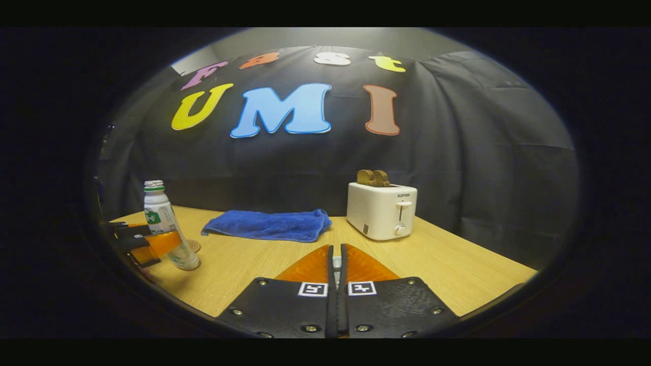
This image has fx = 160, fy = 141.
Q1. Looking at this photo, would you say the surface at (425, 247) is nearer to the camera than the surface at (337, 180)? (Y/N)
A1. Y

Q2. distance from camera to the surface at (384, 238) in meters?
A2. 0.374

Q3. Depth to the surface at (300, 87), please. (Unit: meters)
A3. 0.449

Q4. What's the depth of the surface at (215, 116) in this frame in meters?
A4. 0.419

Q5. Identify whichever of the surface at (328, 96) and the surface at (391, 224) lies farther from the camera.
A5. surface at (328, 96)

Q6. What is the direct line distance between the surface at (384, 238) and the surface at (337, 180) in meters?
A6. 0.287

